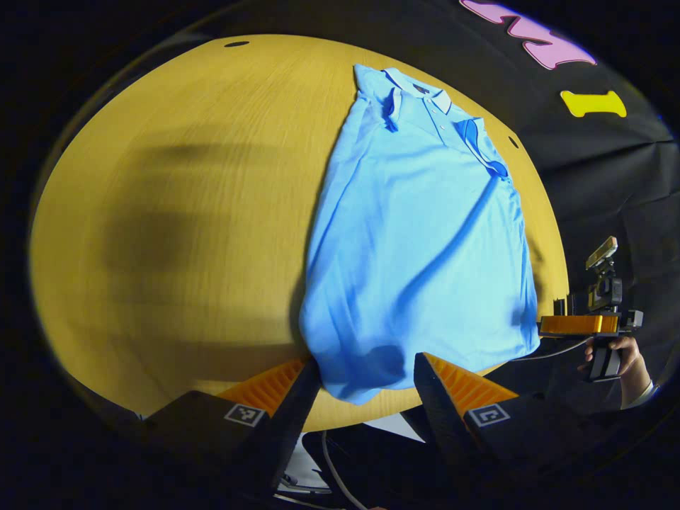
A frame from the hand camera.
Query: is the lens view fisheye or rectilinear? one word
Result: Fisheye
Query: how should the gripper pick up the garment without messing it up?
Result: Pinch the fabric gently at the hem and lift slowly so it doesn't bunch up or drag.
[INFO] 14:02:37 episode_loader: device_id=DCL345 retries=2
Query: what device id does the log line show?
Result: The device id in the log is DCL345.
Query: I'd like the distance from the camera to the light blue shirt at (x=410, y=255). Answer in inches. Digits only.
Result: 7.5
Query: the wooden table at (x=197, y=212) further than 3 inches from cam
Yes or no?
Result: yes
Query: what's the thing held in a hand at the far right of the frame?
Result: a handheld gripper device
